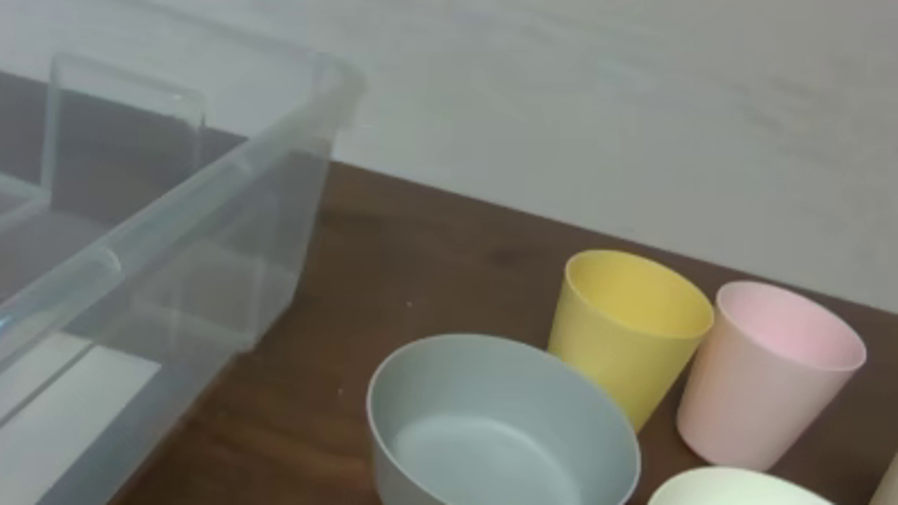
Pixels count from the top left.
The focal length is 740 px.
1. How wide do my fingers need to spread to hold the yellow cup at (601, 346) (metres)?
0.068 m
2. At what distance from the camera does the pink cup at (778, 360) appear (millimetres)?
342 mm
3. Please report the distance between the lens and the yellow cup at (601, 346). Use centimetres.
34.6 cm
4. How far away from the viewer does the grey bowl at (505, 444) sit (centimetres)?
36.6 cm
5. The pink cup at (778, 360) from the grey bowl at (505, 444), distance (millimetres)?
134 mm
